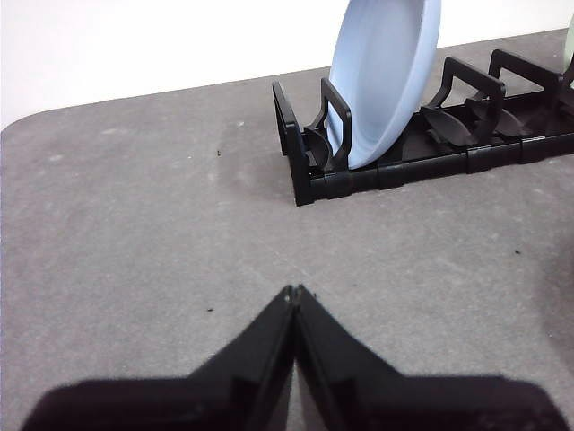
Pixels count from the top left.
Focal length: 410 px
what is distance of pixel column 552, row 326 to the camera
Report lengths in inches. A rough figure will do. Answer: 9 inches
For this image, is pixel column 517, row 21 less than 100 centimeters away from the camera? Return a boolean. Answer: true
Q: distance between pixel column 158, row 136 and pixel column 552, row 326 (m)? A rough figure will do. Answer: 0.48 meters
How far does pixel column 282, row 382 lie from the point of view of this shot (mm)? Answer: 99 millimeters
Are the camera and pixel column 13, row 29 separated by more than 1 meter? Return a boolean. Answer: false
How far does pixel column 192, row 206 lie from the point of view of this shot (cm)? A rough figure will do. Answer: 39 centimeters
